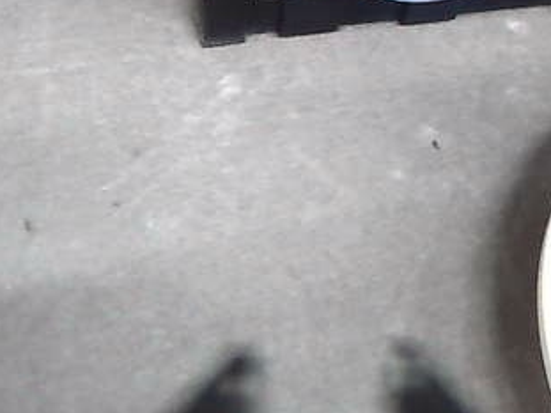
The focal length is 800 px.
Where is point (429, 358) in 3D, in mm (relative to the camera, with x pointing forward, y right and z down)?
(269, 52, 51)

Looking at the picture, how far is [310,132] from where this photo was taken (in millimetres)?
294

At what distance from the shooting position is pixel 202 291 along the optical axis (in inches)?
10.49

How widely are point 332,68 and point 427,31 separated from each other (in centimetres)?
4.6

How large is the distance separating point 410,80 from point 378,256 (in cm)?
7.4

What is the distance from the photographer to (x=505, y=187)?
298mm

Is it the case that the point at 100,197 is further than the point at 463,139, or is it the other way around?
the point at 463,139

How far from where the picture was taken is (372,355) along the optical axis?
26.6cm

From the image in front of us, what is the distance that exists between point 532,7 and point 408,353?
16.1 cm

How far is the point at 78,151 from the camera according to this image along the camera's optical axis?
0.914 ft

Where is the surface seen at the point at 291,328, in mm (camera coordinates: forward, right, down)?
(266, 5, 40)

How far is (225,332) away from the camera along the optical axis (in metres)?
0.262

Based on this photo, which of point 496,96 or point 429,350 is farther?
point 496,96

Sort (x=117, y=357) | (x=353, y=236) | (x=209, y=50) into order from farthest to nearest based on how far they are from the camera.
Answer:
(x=209, y=50), (x=353, y=236), (x=117, y=357)

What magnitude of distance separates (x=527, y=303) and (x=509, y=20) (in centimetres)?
12.1

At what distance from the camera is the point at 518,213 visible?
0.294 metres

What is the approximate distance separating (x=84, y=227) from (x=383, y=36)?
0.137 m

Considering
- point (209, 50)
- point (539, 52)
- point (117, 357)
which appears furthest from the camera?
point (539, 52)

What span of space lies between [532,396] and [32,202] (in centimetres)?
17.8

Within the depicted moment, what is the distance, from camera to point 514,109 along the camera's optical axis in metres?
0.311

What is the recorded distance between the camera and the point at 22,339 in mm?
253

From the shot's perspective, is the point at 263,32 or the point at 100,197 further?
the point at 263,32

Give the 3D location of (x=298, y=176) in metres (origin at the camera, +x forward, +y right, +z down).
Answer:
(0.287, 0.008, -0.011)
